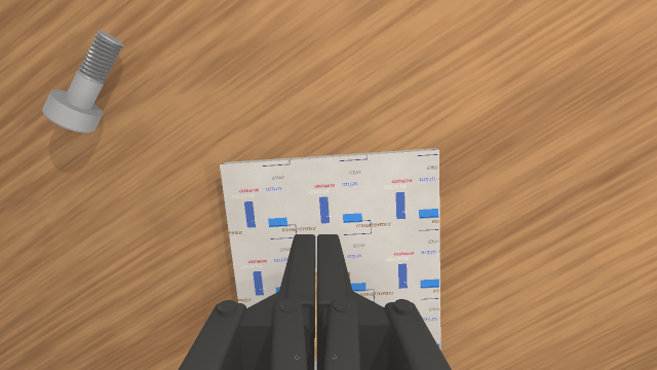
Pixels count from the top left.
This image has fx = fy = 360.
Camera-to-book at pixel column 349, row 205 range (cm)? Digits only.
25.2

How much distance lies between the spot at pixel column 37, row 288 and the bolt at pixel column 84, row 87, point to point (cm)? Digits only.
17.1

does the bolt at pixel column 84, row 87 exceed 10 cm in distance from the camera
Yes.

Could you estimate how far the spot at pixel column 479, row 208 is from the camera (cm)? Digits only.
26.0

